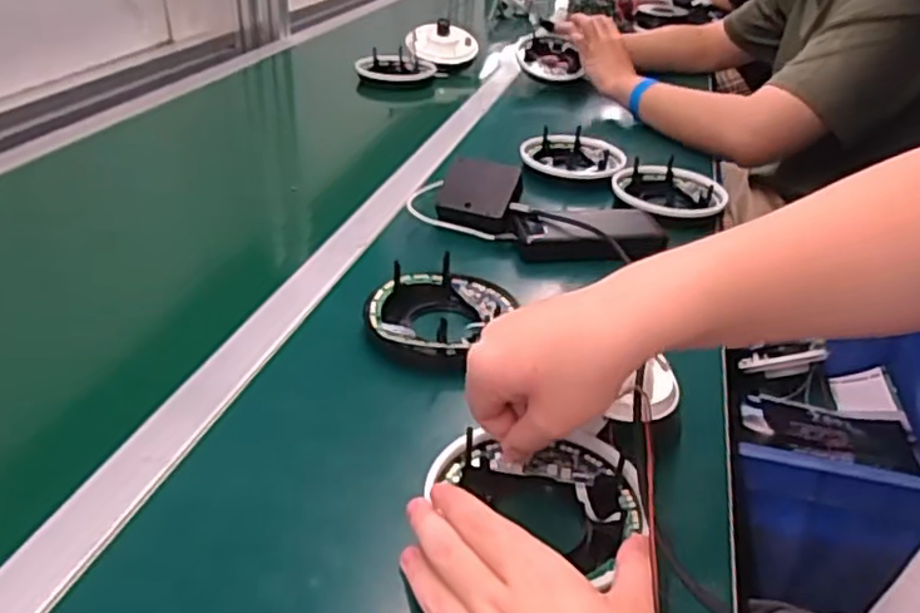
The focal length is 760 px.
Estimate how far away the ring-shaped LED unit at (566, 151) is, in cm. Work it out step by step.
Opposite edges: (519, 154), (626, 154)
Physical size ≈ 14.0 cm
Size in pixels = 626 - 519 = 107 px
Depth = focal length · physical size / size in pixels = 760 · 14.0 / 107 = 99.4 cm
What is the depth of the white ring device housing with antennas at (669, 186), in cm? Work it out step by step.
Opposite edges: (616, 172), (723, 211)
Physical size ≈ 13.5 cm
Size in pixels = √((723 - 616)² + (211 - 172)²) = 114 px
Depth = focal length · physical size / size in pixels = 760 · 13.5 / 114 = 90.0 cm
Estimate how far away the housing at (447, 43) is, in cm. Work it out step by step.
Opposite edges: (410, 31), (472, 62)
Physical size ≈ 12.5 cm
Size in pixels = √((472 - 410)² + (62 - 31)²) = 69 px
Depth = focal length · physical size / size in pixels = 760 · 12.5 / 69 = 137.7 cm
